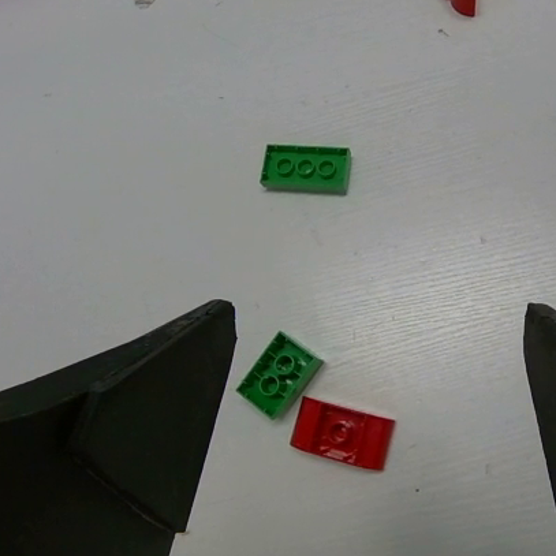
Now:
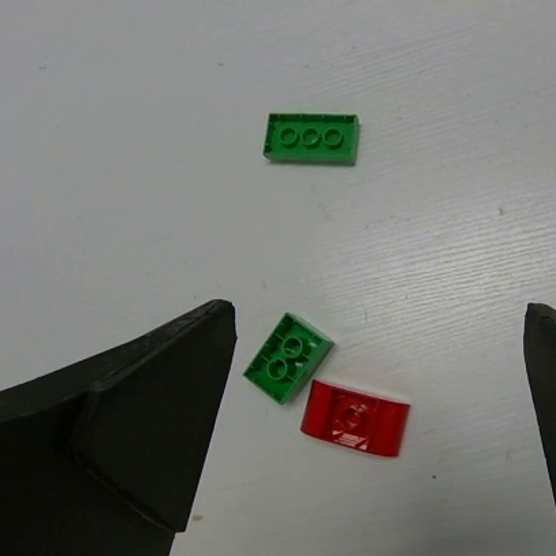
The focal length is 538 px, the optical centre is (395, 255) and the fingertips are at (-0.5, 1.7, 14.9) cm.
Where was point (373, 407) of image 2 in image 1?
[360, 423]
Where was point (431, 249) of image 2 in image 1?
[416, 274]
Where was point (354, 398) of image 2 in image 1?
[342, 413]
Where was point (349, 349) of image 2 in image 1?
[337, 367]
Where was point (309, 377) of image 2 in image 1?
[299, 394]
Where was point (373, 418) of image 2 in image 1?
[359, 433]
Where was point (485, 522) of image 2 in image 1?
[467, 534]
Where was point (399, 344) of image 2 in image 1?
[386, 363]
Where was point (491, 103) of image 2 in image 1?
[473, 140]
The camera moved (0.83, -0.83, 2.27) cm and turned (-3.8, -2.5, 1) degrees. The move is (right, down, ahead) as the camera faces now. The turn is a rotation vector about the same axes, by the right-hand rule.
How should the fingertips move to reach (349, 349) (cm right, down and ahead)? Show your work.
In image 1: (337, 367)
Lens distortion: small
Without the rotation = (337, 367) rotated by (3.8, 2.5, -1) degrees = (363, 331)
Shift in y = 331 - 349 = -18 px
Pixels from centre = 331 - 255 = 76 px
Depth = (focal length · move down - pixels from centre · move ahead) / shift = (538 · (-0.83) - 76 · 2.27) / (-18) = (-446.54 - 172.52) / (-18) = -619.06 / (-18) = 34.4 cm
Right of the camera = (x - centre x) · depth / focal length = (349 - 395) · 34.4 / 538 = -2.9 cm
Down from the camera = (y - centre y) · depth / focal length = (349 - 255) · 34.4 / 538 = 6.0 cm
From the fingertips = (right, down, depth) - fingertips = (-2.9, 6.0, 34.4) - (-0.5, 1.7, 14.9) = (-2.4, 4.3, 19.5) cm
If I closed now, would that point be between the fingertips? no
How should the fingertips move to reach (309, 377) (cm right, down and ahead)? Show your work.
In image 1: (299, 394)
Lens distortion: small
Without the rotation = (299, 394) rotated by (3.8, 2.5, -1) degrees = (326, 357)
Shift in y = 357 - 377 = -20 px
Pixels from centre = 357 - 255 = 102 px
Depth = (focal length · move down - pixels from centre · move ahead) / shift = (538 · (-0.83) - 102 · 2.27) / (-20) = (-446.54 - 231.54) / (-20) = -678.08 / (-20) = 33.9 cm
Right of the camera = (x - centre x) · depth / focal length = (309 - 395) · 33.9 / 538 = -5.4 cm
Down from the camera = (y - centre y) · depth / focal length = (377 - 255) · 33.9 / 538 = 7.7 cm
From the fingertips = (right, down, depth) - fingertips = (-5.4, 7.7, 33.9) - (-0.5, 1.7, 14.9) = (-4.9, 6.0, 19.0) cm
If I closed now, would that point be between the fingertips? no
